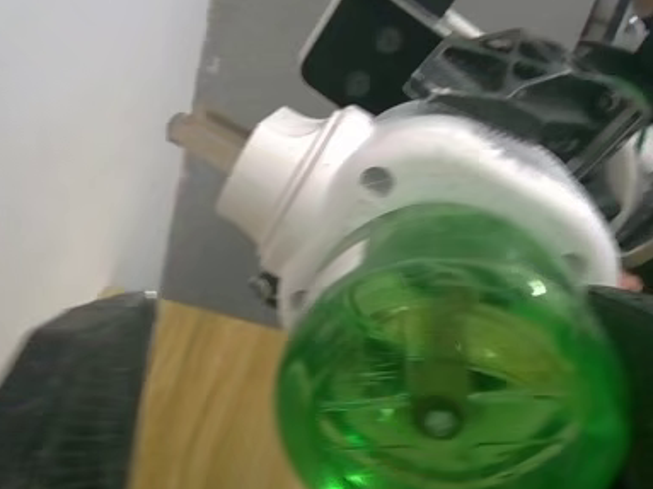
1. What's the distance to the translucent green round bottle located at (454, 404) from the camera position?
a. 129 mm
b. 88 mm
b
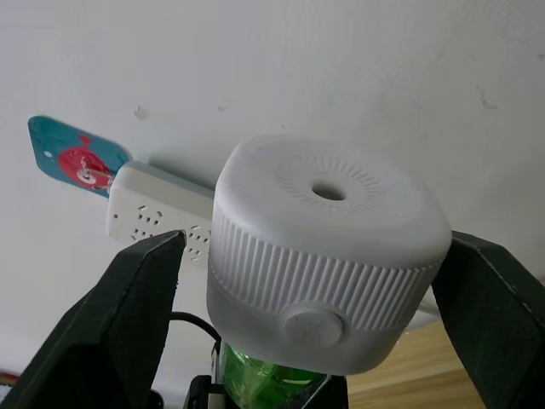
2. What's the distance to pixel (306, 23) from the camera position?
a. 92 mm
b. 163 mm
b
